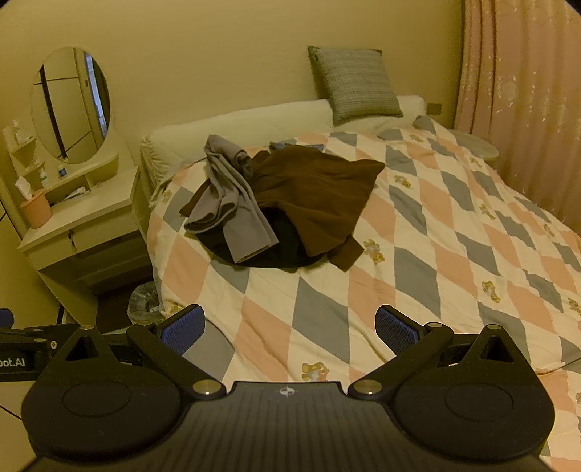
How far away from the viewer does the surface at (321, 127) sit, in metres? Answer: 1.079 metres.
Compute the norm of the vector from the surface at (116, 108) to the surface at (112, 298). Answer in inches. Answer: 38.4 inches.
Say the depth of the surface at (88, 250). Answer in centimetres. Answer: 98.9 centimetres.
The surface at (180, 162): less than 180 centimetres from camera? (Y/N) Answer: Y.
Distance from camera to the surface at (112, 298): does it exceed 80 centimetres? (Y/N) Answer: Y.
